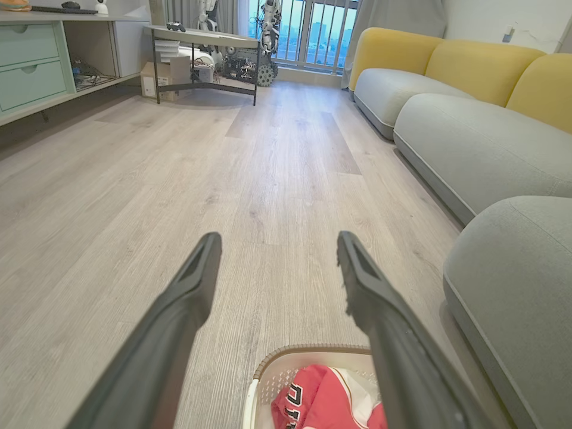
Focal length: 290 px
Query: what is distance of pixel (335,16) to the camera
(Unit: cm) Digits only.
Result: 334.0
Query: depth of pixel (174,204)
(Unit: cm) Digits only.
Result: 102.8
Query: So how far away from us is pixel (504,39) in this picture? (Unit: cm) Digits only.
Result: 207.2
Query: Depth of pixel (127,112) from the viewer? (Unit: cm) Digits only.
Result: 179.2
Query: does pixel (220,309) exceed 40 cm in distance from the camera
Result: Yep
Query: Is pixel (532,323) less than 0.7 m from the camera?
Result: Yep
